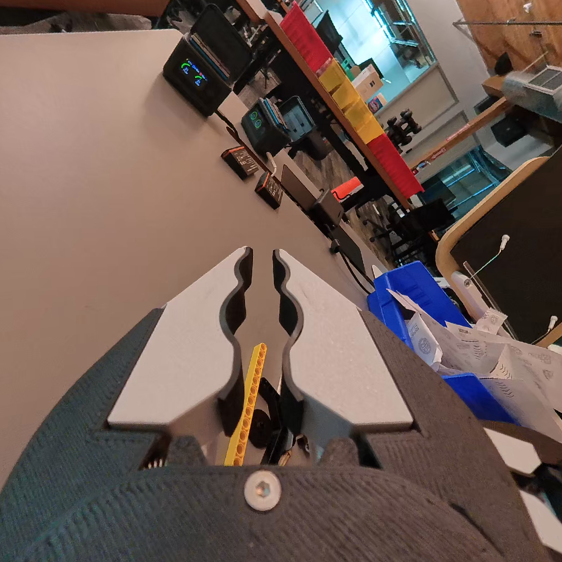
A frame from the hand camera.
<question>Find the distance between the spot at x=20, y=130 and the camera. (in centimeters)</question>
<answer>About 18.1 centimeters.</answer>
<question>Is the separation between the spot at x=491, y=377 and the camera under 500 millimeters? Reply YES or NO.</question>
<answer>YES.</answer>
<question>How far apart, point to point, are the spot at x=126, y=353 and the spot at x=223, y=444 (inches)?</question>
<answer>About 5.1 inches.</answer>
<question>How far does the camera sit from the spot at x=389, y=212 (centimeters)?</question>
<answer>About 441.4 centimeters.</answer>
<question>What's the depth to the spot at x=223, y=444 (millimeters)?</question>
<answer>About 180 millimeters.</answer>
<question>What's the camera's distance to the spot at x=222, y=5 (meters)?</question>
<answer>About 1.358 meters.</answer>
